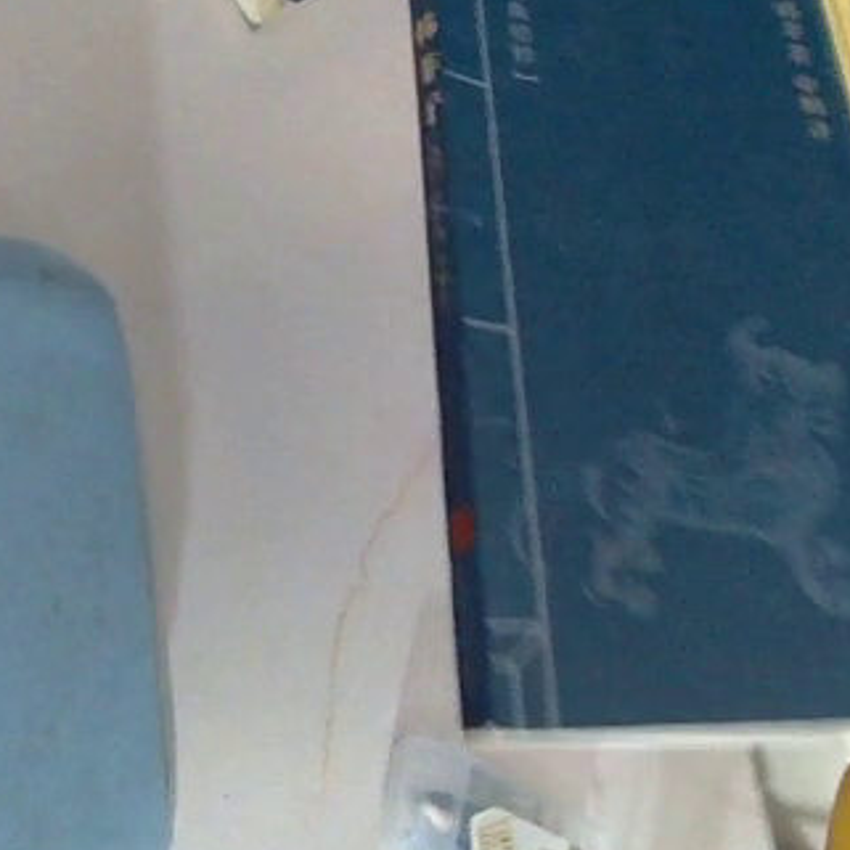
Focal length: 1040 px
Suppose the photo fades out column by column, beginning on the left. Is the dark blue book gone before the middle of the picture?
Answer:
No
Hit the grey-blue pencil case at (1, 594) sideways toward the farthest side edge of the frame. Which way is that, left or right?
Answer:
Right
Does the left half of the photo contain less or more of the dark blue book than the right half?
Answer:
Less
